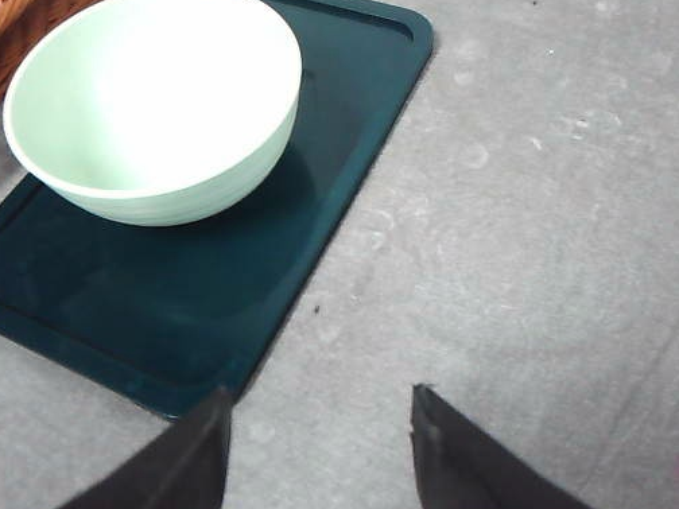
Give me the range from the camera to the point at (668, 480). A rough figure will do. 9 inches
How much more remote from the camera is the point at (302, 177) than the point at (425, 344)? A rough figure will do. 2 inches
Distance from camera to the point at (255, 291): does it exceed 5.7 inches? yes
Of the point at (534, 128) and the point at (156, 220), which one is farther from the camera? the point at (534, 128)
Please tell me the depth of the point at (640, 148) as seen from the camera. A rough figure will do. 12 inches
Please determine how far apart the point at (156, 220) and the point at (302, 177) are. A rough figure will do. 3 inches
